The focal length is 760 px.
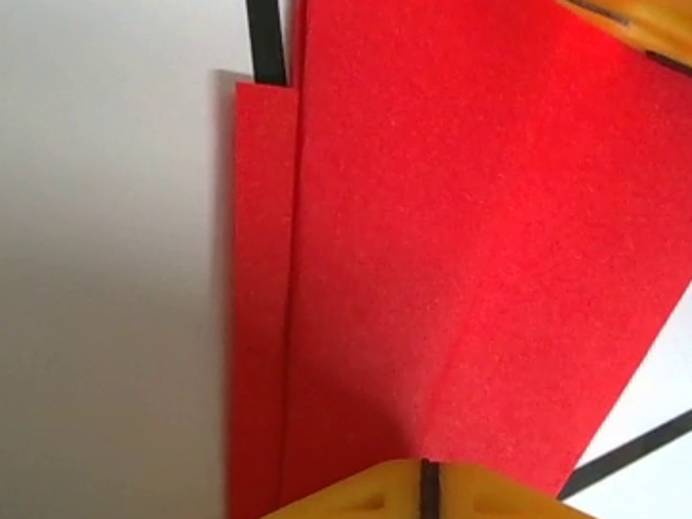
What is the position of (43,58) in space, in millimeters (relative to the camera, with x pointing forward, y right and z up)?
(72, -28, 19)

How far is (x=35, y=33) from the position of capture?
0.071 meters

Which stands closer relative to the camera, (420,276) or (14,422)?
(14,422)

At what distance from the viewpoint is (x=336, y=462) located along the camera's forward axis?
0.301ft

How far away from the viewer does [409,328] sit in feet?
0.316

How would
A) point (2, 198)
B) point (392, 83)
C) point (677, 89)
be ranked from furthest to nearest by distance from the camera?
1. point (677, 89)
2. point (392, 83)
3. point (2, 198)

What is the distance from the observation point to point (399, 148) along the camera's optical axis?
94 millimetres

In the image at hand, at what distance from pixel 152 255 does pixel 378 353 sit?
1.20 inches

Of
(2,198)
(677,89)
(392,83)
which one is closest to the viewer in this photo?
(2,198)

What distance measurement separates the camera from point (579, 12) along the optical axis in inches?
4.18

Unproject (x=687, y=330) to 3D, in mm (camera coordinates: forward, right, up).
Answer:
(132, 61, -13)

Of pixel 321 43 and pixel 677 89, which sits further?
pixel 677 89

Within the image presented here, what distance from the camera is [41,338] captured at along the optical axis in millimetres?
74

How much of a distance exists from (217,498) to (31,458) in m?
0.020

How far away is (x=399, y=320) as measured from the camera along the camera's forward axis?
0.313ft

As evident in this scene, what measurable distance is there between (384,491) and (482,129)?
0.158 ft

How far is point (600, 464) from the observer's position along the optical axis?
0.395ft

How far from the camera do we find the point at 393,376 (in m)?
0.096

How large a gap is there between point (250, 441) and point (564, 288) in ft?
0.173

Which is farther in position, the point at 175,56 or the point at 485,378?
the point at 485,378

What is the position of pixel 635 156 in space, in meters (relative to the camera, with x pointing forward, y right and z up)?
(0.119, 0.047, 0.017)

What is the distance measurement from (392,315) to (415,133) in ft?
0.076
